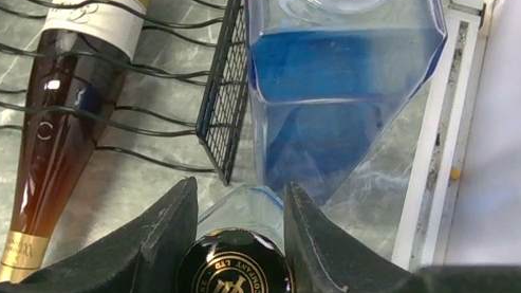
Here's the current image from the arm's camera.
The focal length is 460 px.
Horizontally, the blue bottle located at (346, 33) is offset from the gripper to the right.
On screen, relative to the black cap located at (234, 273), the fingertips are higher.
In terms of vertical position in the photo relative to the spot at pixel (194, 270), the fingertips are further up.
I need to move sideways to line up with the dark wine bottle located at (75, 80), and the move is 13.7 cm to the left.
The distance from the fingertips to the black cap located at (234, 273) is 4.5 cm.
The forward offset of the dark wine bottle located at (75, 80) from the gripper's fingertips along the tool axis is 18.0 cm.
